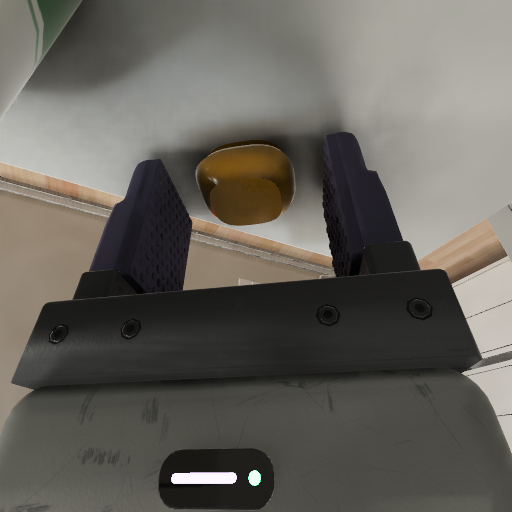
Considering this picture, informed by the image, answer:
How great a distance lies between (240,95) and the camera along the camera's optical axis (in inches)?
4.11

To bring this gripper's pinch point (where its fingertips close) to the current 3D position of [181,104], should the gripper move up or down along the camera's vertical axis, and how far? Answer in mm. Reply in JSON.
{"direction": "up", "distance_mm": 23}

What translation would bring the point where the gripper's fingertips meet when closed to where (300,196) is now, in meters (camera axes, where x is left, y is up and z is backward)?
(-0.024, -0.002, -0.015)

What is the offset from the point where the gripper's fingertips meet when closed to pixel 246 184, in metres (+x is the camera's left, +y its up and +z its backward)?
(0.001, -0.004, 0.017)

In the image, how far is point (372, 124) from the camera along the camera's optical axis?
11.3 cm

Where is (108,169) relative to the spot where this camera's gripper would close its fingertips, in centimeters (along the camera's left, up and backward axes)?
(5.9, 0.7, -0.2)

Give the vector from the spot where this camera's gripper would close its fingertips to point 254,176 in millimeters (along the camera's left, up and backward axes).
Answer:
(-2, -1, 16)

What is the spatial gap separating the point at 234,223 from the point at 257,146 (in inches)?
1.28

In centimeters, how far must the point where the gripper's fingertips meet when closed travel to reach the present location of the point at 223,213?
1.7

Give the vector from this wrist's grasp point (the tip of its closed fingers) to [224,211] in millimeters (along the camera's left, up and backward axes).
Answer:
(10, -12, 5)

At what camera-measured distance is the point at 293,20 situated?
0.09 metres

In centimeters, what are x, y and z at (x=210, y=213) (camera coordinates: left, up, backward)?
(2.3, 2.1, -15.2)

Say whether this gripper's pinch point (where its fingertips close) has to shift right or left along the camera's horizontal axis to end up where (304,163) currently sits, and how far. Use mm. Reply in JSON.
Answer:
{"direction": "right", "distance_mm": 23}

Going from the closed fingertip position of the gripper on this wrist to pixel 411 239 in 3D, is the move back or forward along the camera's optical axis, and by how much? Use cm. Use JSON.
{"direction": "forward", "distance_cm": 4.2}

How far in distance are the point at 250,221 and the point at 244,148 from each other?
1.17 inches

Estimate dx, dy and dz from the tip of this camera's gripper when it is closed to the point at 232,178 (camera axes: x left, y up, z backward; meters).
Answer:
(0.006, -0.001, 0.015)

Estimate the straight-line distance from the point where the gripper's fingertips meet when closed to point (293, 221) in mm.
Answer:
39

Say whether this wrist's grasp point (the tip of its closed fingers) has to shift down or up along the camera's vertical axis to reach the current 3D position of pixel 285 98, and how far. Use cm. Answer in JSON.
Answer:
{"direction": "up", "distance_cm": 2.4}

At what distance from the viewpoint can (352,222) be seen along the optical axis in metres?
0.08

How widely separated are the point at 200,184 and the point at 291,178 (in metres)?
0.04
